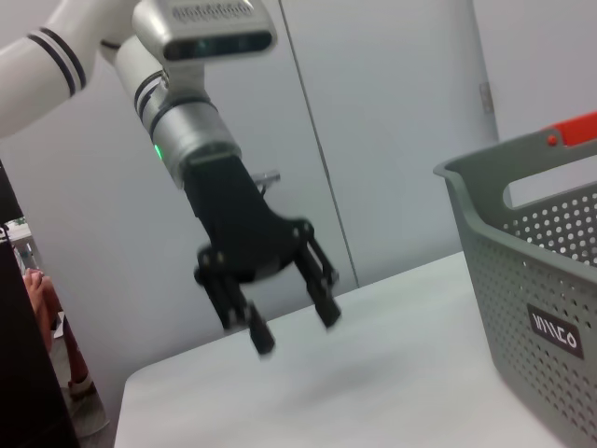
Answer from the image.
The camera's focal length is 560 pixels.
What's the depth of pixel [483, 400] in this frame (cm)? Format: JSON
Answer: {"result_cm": 48.3}
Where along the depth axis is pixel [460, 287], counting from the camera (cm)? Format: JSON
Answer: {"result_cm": 72.5}
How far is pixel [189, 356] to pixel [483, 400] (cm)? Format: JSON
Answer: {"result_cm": 42.8}
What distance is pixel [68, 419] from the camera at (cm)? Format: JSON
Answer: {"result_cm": 69.7}
